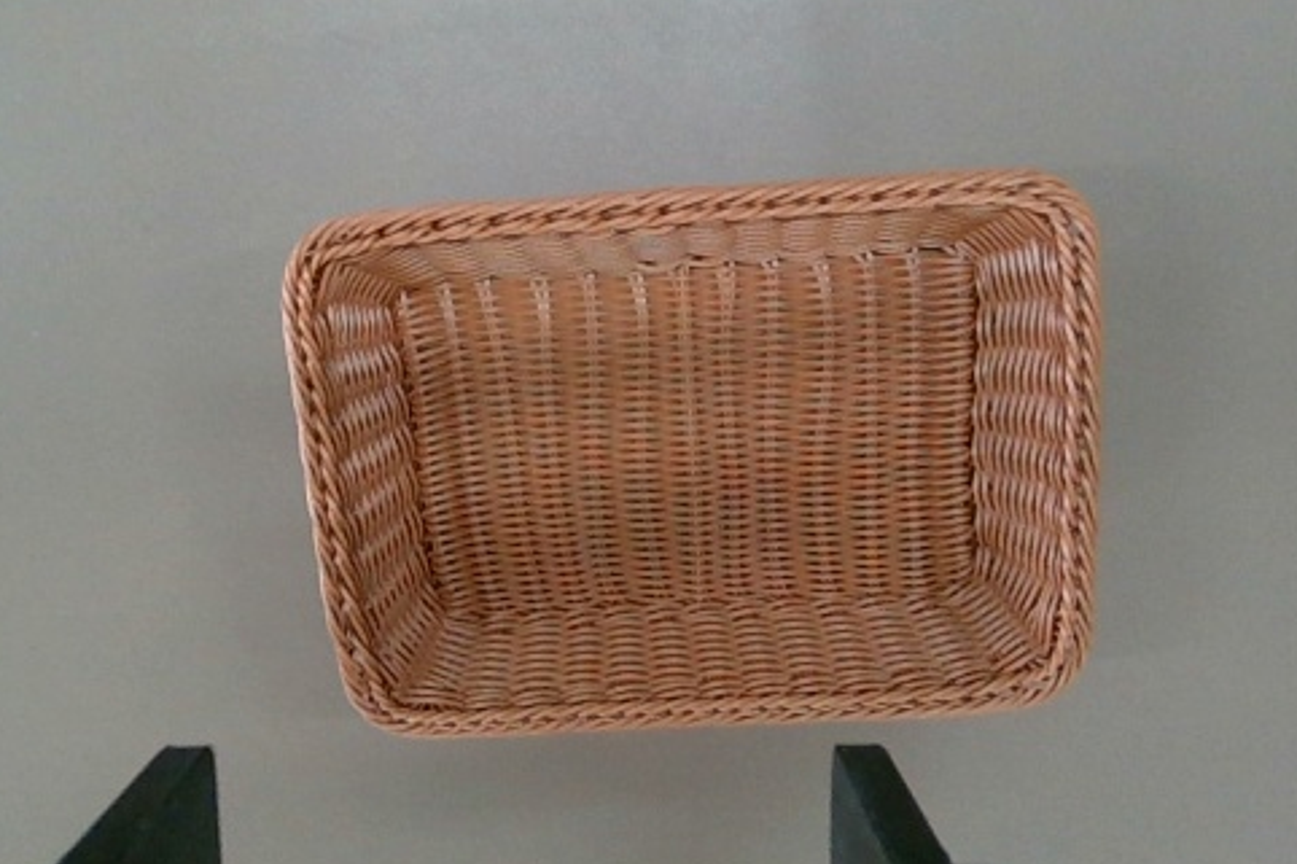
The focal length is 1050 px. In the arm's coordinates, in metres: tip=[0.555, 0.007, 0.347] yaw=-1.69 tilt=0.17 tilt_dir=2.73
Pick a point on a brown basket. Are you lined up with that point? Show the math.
Brown basket: pixel (676, 456)
Where the gripper would land: (604, 331)
Offset right in the picture: about 0.034 m
Offset up in the picture: about -0.061 m
Picture right, in the arm's axes = (cos(yaw), sin(yaw)) = (cos(-1.69), sin(-1.69)) = (-0.119, -0.993)
Picture up, in the arm's axes = (-sin(yaw), cos(yaw)) = (0.993, -0.119)
Move = offset right * picture right + offset up * picture up = 0.034 * (-0.119, -0.993) + (-0.061) * (0.993, -0.119) = (-0.065, -0.027) m
Target = tip + move = (0.555, 0.007) + (-0.065, -0.027) = (0.490, -0.020) m
Length of the move = sqrt((-0.065)^2 + (-0.027)^2) = 0.070 m
Lined up (within 0.02 m)? 0.070 >= 0.02, so no
